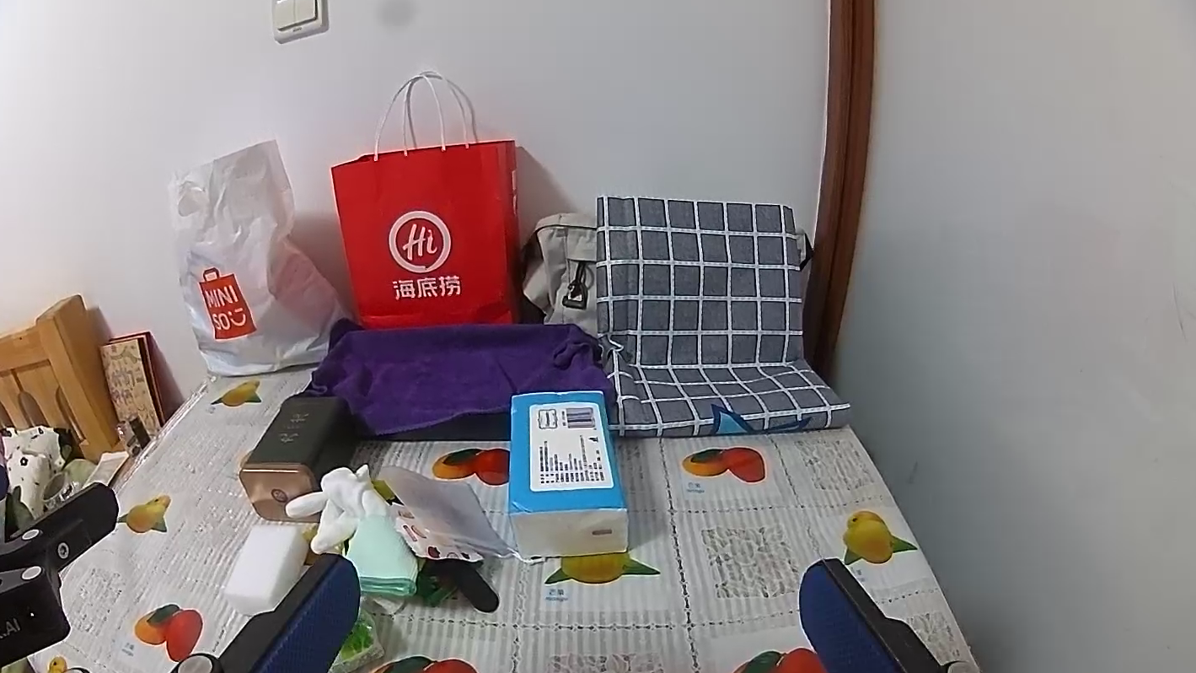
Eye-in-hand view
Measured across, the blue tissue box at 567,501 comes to 9 centimetres.
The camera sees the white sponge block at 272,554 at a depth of 36 centimetres.
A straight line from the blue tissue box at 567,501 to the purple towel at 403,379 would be 35 centimetres long.
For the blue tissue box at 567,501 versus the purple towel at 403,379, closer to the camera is the blue tissue box.
